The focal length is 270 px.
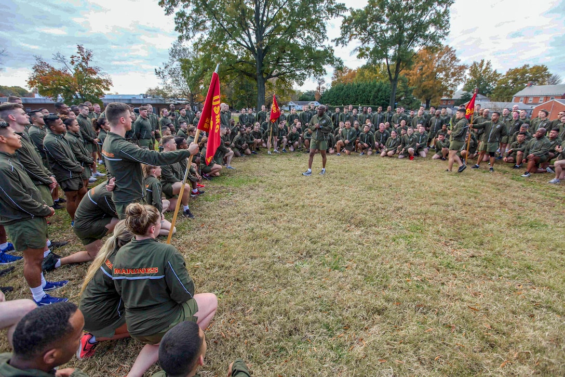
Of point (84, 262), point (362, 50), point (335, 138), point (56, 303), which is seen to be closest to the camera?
point (56, 303)

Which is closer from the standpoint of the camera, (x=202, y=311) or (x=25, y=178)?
(x=202, y=311)

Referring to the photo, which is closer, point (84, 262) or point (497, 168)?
point (84, 262)

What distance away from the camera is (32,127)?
18.0 feet

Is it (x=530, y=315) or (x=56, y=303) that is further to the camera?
(x=530, y=315)

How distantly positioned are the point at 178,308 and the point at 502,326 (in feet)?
10.5

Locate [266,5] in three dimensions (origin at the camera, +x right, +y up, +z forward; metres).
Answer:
(-1.32, 15.20, 22.62)

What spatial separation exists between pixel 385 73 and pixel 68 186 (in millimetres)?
40309

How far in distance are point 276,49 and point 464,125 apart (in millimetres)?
18378

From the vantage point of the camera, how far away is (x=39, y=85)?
21.1m

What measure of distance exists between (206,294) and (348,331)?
1.49 m

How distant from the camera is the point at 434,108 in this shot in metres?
12.3

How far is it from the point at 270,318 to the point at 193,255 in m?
1.75

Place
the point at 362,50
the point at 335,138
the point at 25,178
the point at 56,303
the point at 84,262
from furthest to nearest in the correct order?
the point at 362,50
the point at 335,138
the point at 84,262
the point at 25,178
the point at 56,303

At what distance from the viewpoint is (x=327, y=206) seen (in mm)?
5938

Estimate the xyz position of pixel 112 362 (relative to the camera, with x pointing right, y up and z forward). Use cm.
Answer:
(-155, -159, 249)

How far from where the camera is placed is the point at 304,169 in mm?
9180

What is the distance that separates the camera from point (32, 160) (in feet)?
12.6

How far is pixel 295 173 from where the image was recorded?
866 cm

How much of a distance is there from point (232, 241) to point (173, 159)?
1.89 m

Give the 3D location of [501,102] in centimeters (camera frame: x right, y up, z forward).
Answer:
(4629, 1823, 5756)

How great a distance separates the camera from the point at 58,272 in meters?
3.68

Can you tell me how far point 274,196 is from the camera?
6629mm
